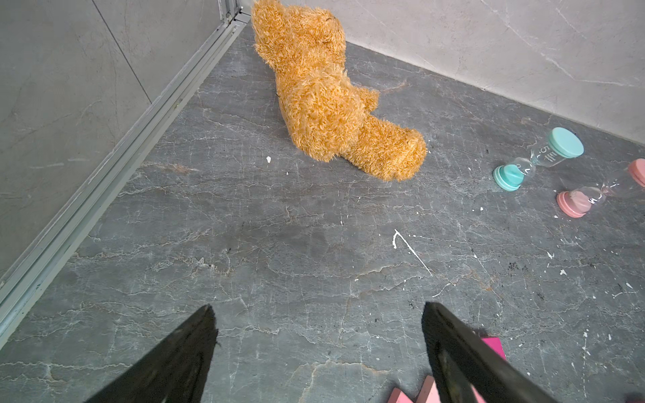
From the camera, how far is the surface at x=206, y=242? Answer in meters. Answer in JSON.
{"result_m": 0.27}
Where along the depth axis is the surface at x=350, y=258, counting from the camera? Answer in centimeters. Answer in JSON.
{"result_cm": 28}
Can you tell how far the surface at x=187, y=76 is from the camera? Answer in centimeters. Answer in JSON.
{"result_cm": 41}
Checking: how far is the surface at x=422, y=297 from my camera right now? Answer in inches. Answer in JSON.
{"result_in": 11}
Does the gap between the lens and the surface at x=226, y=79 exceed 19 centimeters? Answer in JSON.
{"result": true}
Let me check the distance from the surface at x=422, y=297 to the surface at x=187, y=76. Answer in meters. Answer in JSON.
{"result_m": 0.51}
